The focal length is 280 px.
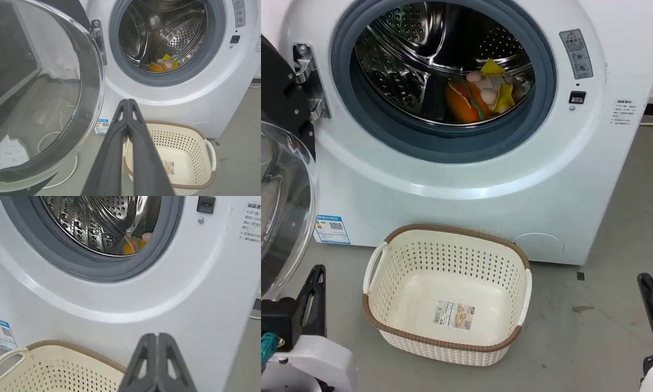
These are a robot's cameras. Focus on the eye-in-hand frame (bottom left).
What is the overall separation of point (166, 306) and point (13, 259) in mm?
339

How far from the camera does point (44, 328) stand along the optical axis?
2.173 ft

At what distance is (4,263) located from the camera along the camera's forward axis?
1.997ft

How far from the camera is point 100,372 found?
615mm

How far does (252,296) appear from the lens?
0.404m

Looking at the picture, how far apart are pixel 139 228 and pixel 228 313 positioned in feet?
1.710

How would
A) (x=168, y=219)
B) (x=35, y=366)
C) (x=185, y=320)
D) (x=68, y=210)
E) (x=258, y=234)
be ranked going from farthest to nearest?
(x=68, y=210) > (x=35, y=366) > (x=185, y=320) > (x=168, y=219) > (x=258, y=234)

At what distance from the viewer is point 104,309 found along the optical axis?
571 millimetres

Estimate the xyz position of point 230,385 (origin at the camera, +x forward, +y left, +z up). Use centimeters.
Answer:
(72.2, -26.8, -24.6)

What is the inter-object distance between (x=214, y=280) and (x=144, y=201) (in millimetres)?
488

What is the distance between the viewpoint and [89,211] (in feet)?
2.896

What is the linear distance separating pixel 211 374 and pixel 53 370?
0.371 m

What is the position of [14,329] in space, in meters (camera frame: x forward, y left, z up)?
(0.718, 0.287, -0.089)

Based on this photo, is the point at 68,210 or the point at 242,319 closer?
the point at 242,319

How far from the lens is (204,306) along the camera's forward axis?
0.446 meters

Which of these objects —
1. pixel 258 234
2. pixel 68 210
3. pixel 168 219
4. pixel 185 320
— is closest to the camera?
pixel 258 234

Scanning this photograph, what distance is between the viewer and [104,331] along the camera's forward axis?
1.907 ft

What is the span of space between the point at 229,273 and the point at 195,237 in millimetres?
73

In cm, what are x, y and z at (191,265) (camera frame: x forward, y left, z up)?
(44.4, -9.4, 4.4)

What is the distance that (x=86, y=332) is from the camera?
607mm

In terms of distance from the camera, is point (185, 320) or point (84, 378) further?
point (84, 378)

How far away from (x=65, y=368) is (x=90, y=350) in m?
0.092

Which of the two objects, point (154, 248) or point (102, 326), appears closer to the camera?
point (154, 248)
